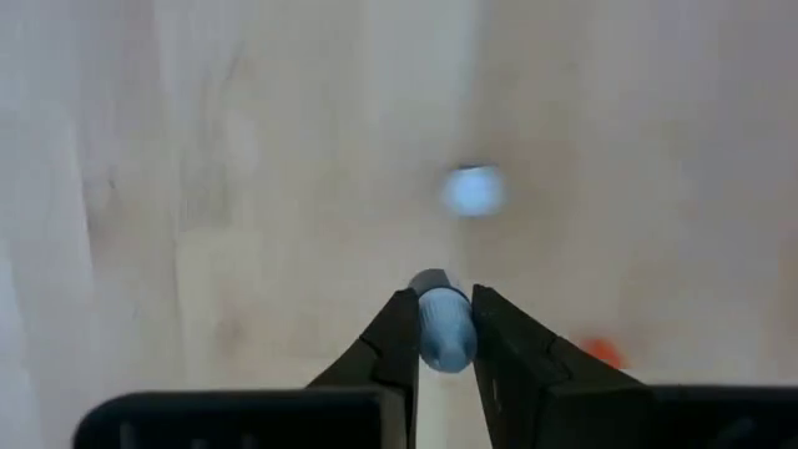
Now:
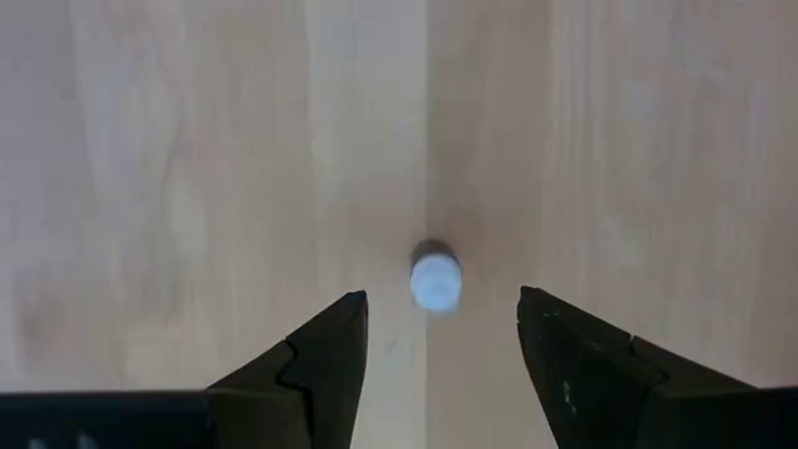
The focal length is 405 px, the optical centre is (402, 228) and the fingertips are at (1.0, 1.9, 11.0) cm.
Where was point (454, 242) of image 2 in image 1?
[487, 164]
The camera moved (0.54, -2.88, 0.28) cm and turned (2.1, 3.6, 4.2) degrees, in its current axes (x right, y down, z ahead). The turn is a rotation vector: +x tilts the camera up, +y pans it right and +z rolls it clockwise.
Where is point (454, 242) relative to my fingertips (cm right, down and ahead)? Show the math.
Match in image 1: (487, 164)
Lens distortion: small
Without the rotation = (487, 164) rotated by (-2.1, -3.6, -4.2) degrees = (456, 175)
Shift in y = 175 − 242 = -67 px
Pixels from centre = 175 − 228 = -53 px
Depth = (focal length × move down − pixels from centre × move ahead) ÷ shift = (405 × (-2.88) − (-53) × 0.28) ÷ (-67) = (-1166.4 − (-14.84)) ÷ (-67) = -1151.56 ÷ (-67) = 17.2 cm
Right of the camera = (x − centre x) × depth ÷ focal length = (454 − 402) × 17.2 ÷ 405 = 2.2 cm
Down from the camera = (y − centre y) × depth ÷ focal length = (242 − 228) × 17.2 ÷ 405 = 0.6 cm
From the fingertips = (right, down, depth) − fingertips = (2.2, 0.6, 17.2) − (1.0, 1.9, 11.0) = (1.2, -1.3, 6.2) cm
If I closed now, would that point be between the fingertips? no
